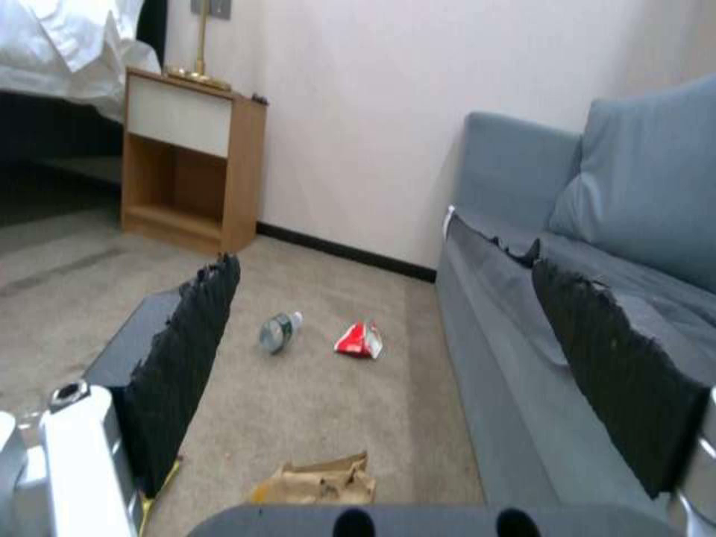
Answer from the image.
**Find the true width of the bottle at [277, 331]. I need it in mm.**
67

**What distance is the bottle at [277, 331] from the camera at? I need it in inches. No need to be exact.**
34

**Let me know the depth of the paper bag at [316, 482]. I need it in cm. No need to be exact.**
51

